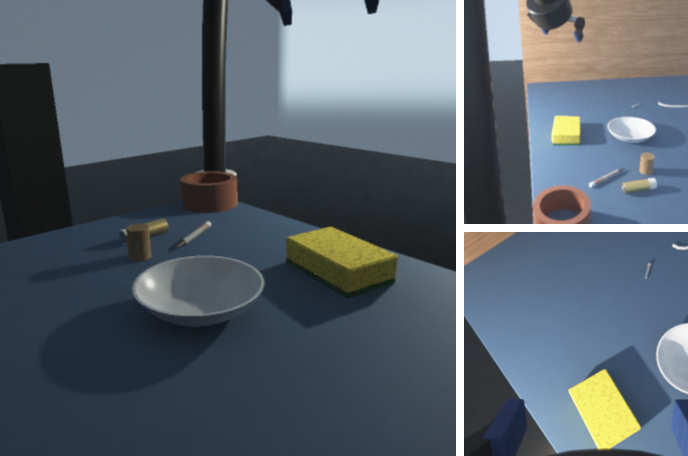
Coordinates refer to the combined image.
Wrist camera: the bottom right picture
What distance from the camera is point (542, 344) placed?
1.555ft

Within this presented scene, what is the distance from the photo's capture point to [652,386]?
0.40 meters

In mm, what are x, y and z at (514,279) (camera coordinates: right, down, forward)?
(-141, -150, 553)

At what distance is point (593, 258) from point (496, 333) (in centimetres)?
27.5

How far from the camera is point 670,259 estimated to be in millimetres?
499

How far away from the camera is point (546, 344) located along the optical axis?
0.47m

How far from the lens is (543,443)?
3.903 feet

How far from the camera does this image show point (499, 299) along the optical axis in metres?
0.54

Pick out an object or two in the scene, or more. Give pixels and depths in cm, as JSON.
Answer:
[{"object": "sponge", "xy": [604, 410], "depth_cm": 36.8}, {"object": "bolt", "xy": [647, 270], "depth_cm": 49.1}]

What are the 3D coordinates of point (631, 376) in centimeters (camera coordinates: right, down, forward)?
(10.2, 5.9, 41.5)

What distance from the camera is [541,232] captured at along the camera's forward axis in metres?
0.60

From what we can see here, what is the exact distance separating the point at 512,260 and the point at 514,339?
215 millimetres

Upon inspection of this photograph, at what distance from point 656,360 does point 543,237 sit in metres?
0.41

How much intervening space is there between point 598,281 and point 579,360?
187 millimetres

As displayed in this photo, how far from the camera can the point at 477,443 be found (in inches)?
3.86
